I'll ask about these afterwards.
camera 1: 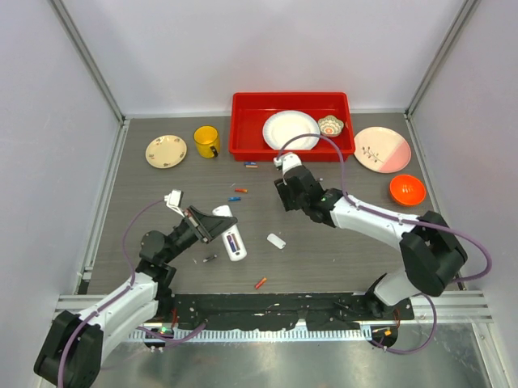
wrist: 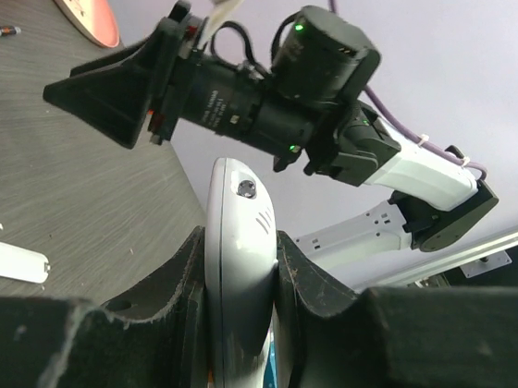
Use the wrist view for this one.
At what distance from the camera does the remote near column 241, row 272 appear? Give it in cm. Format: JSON {"estimate_cm": 9.0}
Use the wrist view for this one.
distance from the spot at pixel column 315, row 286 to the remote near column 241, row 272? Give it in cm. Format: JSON {"estimate_cm": 1.8}
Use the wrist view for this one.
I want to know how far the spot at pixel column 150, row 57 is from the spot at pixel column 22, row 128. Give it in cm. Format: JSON {"estimate_cm": 20.0}
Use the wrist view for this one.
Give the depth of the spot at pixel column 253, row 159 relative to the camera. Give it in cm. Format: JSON {"estimate_cm": 82.0}
